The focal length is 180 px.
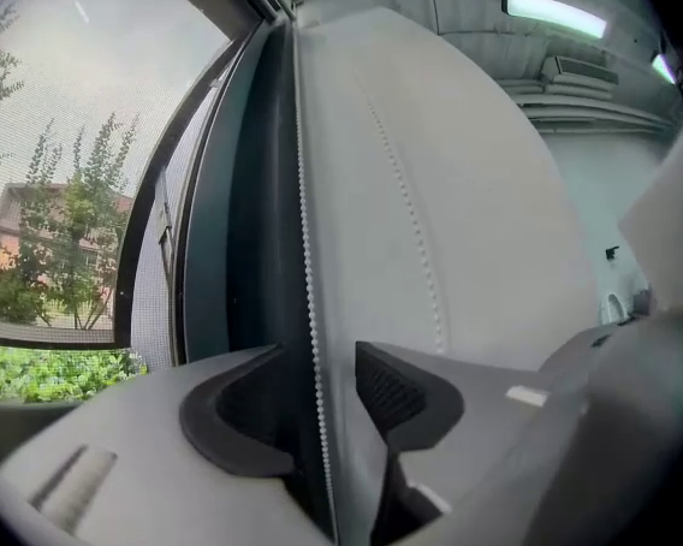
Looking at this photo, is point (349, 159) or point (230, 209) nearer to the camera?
point (230, 209)

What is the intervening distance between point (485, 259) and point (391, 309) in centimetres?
7.4

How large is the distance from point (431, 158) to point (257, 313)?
0.595 ft

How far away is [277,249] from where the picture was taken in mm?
122

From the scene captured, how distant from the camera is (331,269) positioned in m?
0.145

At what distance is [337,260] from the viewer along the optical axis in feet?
0.468

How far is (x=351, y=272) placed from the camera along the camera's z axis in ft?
0.453

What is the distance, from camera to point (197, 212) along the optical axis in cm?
9.6

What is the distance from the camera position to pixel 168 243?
147mm

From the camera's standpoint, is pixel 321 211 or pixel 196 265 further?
pixel 321 211

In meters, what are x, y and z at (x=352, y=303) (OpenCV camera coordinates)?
(0.009, 0.023, 0.135)

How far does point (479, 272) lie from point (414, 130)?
130 millimetres

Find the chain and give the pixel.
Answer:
(308, 251)

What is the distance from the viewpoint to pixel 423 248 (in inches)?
4.82

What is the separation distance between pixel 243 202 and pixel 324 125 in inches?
4.87

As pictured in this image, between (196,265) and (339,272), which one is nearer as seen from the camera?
(196,265)

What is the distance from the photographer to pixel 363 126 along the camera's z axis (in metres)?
0.144

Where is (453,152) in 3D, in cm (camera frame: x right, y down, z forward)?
(9.3, -9.5, 11.7)
